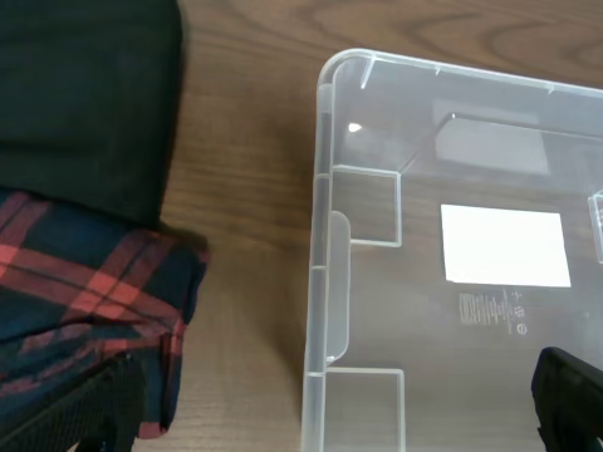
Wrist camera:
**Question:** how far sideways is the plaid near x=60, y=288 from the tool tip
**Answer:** 170 mm to the left, more or less.

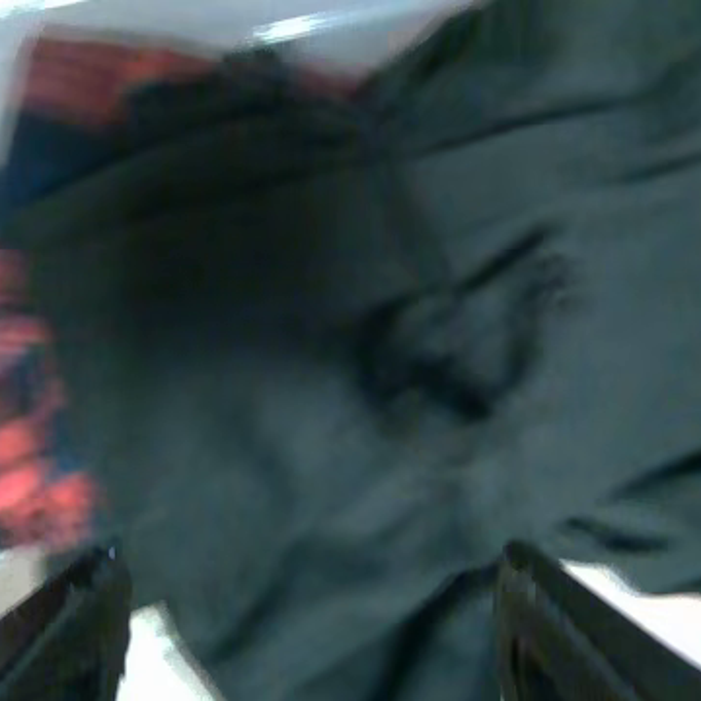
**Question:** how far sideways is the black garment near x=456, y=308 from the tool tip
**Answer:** 50 mm to the right, more or less.

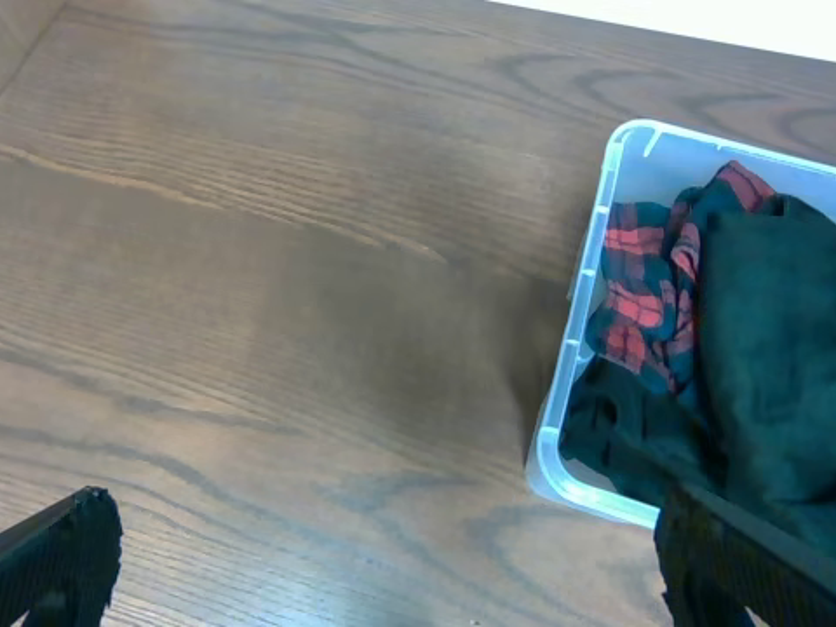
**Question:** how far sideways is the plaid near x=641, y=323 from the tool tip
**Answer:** 163 mm to the right, more or less.

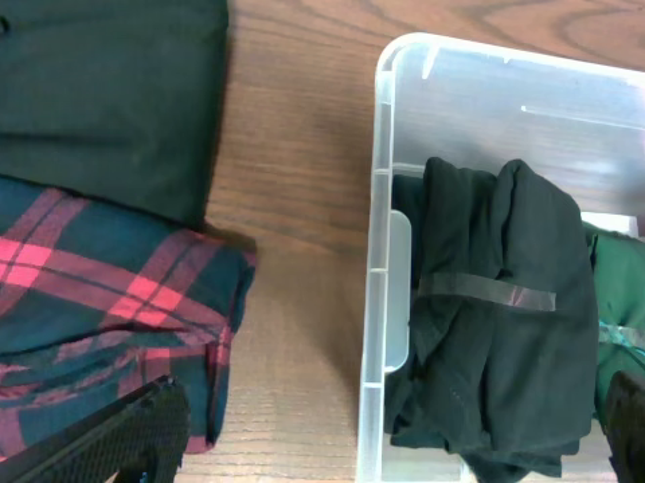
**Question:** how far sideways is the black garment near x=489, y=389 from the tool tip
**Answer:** 55 mm to the right, more or less.

